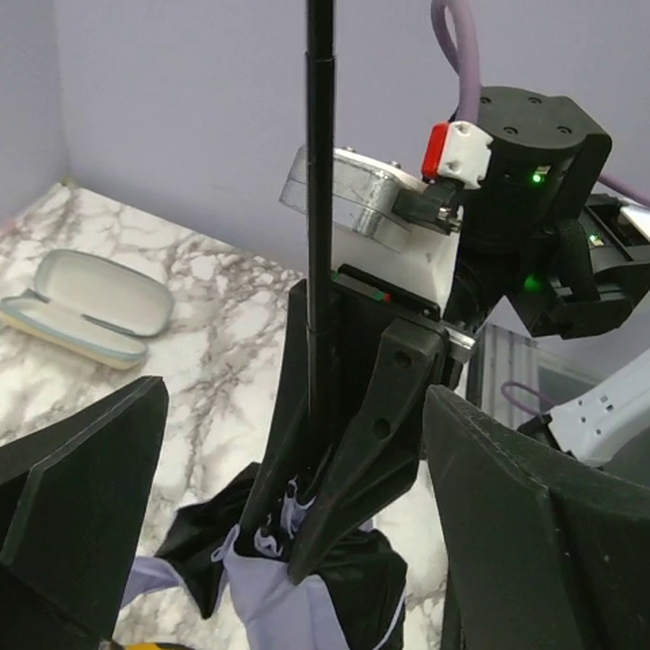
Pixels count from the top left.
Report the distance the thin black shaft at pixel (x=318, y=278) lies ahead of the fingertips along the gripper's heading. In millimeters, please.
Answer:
49 mm.
